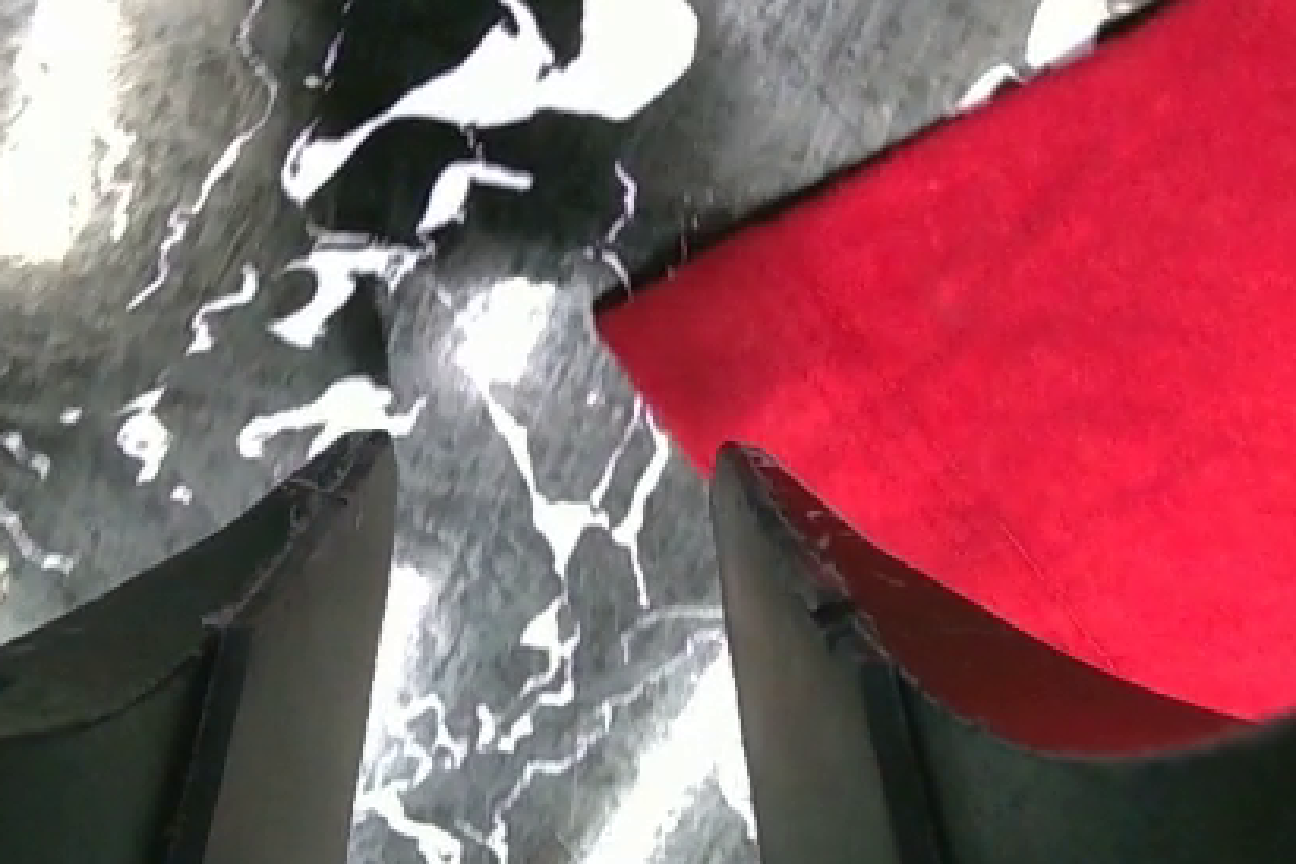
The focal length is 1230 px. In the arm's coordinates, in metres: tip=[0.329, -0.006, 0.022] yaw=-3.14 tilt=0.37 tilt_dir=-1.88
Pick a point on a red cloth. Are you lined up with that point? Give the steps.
Red cloth: pixel (1177, 351)
Going straight down, the gripper lands at: (543, 416)
Gap right in the image ≈ 0.085 m
Gap up in the image ≈ 0.007 m
Image right, in the arm's axes = (cos(yaw), sin(yaw)) = (cos(-3.14), sin(-3.14)) = (-1.000, -0.002)
Image up, in the arm's axes = (-sin(yaw), cos(yaw)) = (0.002, -1.000)
Move = gap right · image right + gap up · image up = 0.085 · (-1.000, -0.002) + 0.007 · (0.002, -1.000) = (-0.085, -0.007) m
Target = tip + move = (0.329, -0.006) + (-0.085, -0.007) = (0.244, -0.013) m
Length of the move = √((-0.085)² + (-0.007)²) = 0.085 m
Lined up (within 0.02 m)? 0.085 ≥ 0.02, so no
